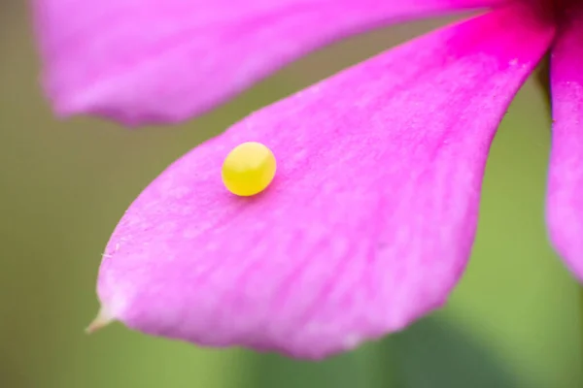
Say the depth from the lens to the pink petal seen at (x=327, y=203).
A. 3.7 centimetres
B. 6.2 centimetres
A
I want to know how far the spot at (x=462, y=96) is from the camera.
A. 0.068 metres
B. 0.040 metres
B
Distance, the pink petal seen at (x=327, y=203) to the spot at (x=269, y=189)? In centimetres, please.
0.2 centimetres.
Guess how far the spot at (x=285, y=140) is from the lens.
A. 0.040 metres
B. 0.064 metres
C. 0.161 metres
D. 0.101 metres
A
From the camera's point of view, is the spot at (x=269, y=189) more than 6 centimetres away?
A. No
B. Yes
A
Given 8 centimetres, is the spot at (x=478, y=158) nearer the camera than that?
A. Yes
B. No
A
